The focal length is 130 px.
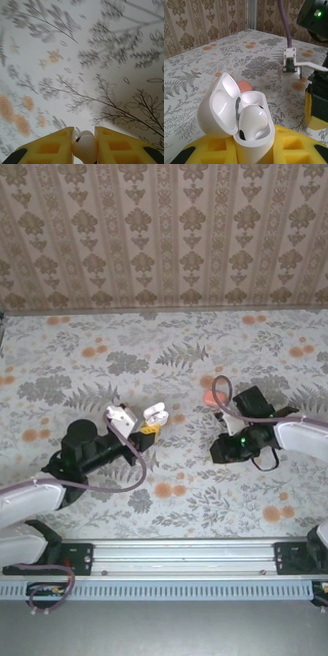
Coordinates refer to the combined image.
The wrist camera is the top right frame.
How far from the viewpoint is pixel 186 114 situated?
0.295 m

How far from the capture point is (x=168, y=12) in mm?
485

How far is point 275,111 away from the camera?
297mm

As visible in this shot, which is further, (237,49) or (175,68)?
(237,49)

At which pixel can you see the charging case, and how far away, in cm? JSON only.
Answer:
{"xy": [254, 143], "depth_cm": 5.9}

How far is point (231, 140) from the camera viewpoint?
0.217 feet

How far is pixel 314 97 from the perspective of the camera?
0.200 meters

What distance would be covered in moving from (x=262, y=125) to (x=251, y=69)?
1.242 feet

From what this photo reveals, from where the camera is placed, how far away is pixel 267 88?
1.178 ft

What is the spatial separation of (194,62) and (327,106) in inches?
16.83

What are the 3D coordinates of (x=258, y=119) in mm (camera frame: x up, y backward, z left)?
(-18, -62, -6)

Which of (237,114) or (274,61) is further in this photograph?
(274,61)

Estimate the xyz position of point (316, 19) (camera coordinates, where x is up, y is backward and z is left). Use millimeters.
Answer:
(89, -183, -100)

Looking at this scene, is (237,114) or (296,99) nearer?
(237,114)

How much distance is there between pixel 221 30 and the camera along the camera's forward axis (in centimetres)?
69.6

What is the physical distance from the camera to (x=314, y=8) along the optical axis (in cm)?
17.6

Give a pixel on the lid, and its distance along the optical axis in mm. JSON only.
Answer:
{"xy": [244, 85], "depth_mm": 340}

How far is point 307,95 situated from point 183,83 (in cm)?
32.4

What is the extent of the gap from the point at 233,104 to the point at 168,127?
25.1cm
